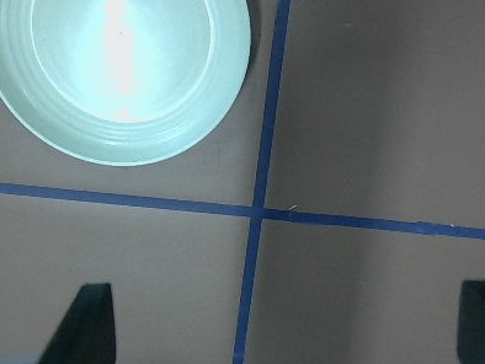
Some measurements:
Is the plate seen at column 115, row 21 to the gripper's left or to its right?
Left for the plate.
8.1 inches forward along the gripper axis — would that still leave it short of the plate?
yep
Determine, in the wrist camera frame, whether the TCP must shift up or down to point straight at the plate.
Up.
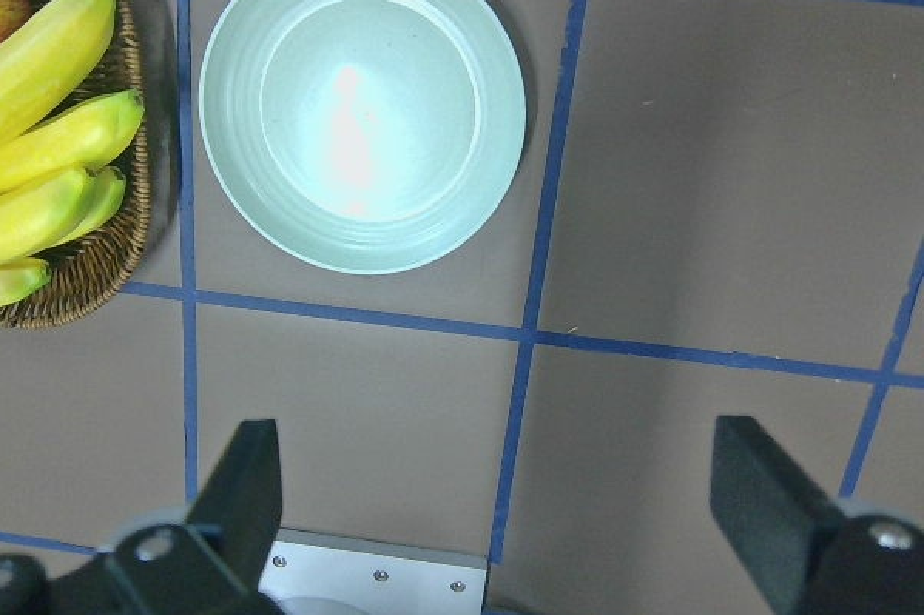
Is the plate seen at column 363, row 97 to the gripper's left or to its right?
Left for the plate.
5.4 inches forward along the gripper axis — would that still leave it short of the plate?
yep
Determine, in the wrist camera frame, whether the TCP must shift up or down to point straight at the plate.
Up.
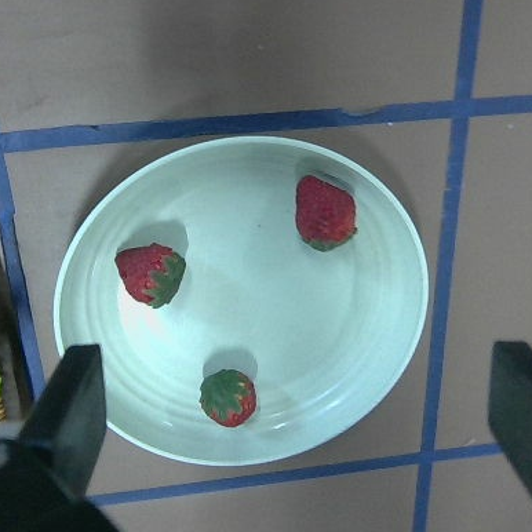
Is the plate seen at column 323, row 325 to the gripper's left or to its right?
Right for the plate.
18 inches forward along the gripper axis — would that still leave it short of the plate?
nope
